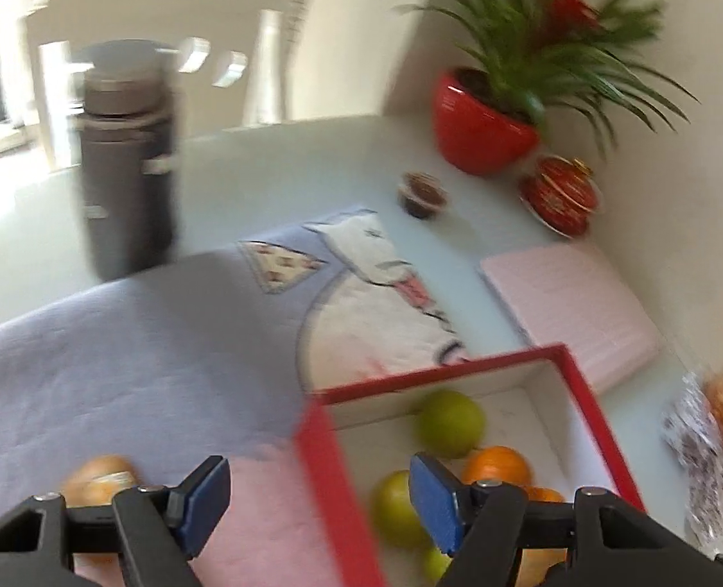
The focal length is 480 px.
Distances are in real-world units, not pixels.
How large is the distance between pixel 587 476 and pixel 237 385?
28.7cm

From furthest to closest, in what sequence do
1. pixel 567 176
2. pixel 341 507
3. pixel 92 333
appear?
1. pixel 567 176
2. pixel 92 333
3. pixel 341 507

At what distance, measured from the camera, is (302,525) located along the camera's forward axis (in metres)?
0.276

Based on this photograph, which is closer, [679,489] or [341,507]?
[341,507]

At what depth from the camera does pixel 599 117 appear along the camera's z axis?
0.592 meters

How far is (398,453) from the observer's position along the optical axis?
329 millimetres

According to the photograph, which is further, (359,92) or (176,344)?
(359,92)

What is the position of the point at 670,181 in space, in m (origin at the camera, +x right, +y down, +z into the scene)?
(0.413, -0.160, 0.532)

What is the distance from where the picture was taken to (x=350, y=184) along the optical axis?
0.539m

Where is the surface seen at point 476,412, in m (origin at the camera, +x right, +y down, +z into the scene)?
(0.082, 0.082, 0.324)

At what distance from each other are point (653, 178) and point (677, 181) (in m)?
0.037

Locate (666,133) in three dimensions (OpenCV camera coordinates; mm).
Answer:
(404, -222, 515)

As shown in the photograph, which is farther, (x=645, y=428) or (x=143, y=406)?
(x=645, y=428)

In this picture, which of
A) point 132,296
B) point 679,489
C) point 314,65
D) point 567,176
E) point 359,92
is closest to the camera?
point 132,296

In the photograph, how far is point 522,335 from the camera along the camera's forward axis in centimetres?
47.2

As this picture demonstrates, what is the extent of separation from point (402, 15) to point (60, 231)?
49.9cm

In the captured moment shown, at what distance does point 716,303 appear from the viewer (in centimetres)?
51.5

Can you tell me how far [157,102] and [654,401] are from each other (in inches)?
23.28

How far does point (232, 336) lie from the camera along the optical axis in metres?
0.341

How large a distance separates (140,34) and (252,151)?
210 mm

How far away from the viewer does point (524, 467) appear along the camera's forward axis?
296 mm

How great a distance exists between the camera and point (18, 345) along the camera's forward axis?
272mm

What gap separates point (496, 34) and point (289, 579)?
22.63 inches
